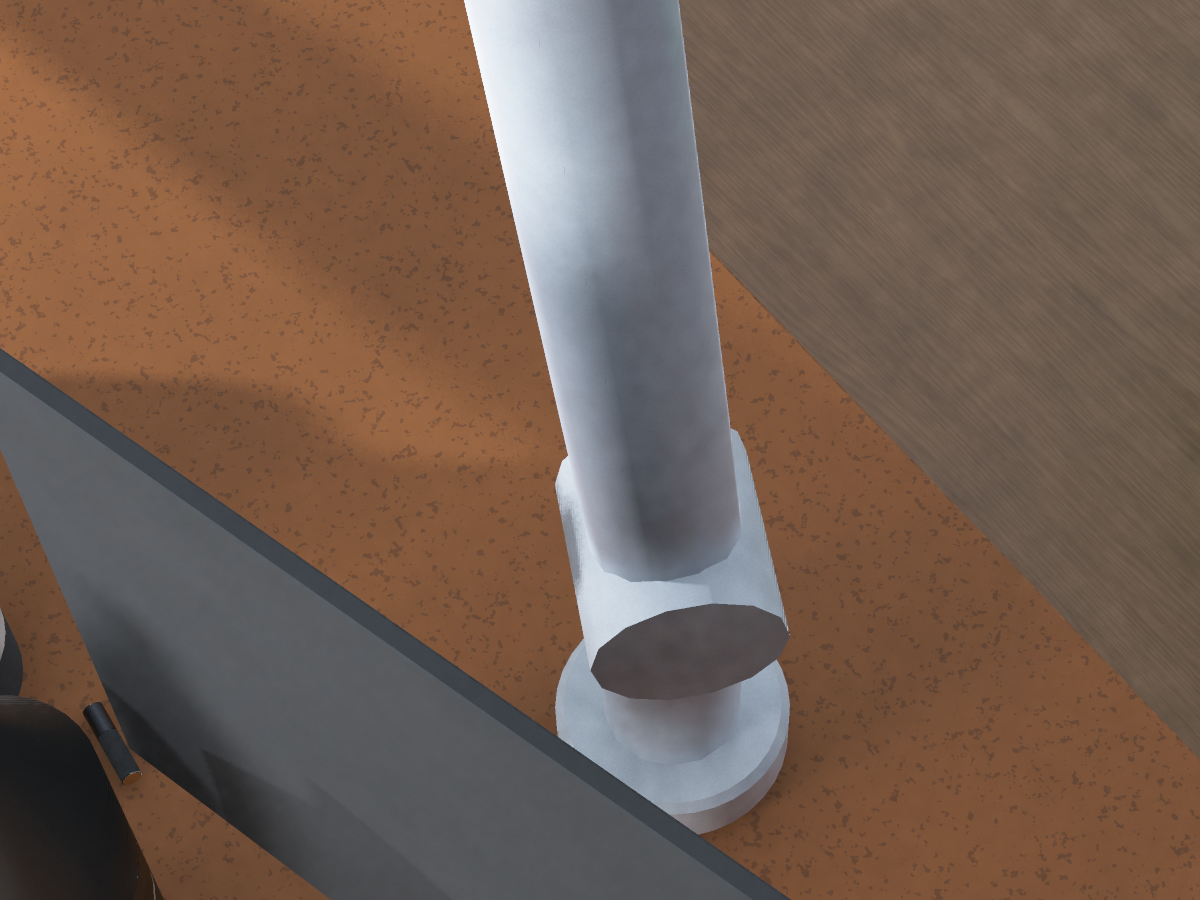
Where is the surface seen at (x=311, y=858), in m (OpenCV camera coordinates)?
(-0.117, 0.165, 1.073)

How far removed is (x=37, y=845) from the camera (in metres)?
0.995

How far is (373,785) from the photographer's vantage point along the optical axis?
93.2 centimetres

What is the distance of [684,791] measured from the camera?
122.8cm

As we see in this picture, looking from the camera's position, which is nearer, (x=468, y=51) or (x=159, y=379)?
(x=159, y=379)

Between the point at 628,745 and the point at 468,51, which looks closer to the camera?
the point at 628,745

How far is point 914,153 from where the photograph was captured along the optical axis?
2393mm

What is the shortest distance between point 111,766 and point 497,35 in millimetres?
599

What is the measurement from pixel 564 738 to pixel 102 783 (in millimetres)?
284

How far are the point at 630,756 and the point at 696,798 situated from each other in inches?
1.47

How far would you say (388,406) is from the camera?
1.383m

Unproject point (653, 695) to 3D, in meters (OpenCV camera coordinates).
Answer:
(0.023, 0.105, 1.136)

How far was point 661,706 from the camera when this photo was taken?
3.881 ft

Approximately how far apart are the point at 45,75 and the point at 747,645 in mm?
619

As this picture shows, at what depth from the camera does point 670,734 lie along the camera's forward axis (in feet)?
3.957

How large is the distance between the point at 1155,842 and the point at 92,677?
20.45 inches

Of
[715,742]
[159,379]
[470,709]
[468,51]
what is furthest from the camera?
[468,51]

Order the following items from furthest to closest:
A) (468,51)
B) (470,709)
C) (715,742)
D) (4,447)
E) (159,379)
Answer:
(468,51), (159,379), (715,742), (4,447), (470,709)

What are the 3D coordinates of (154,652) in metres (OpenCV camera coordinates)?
(-0.167, 0.076, 0.995)

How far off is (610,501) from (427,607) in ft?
1.019

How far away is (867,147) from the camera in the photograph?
2398 mm

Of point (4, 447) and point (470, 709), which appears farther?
point (4, 447)

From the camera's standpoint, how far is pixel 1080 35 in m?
2.457
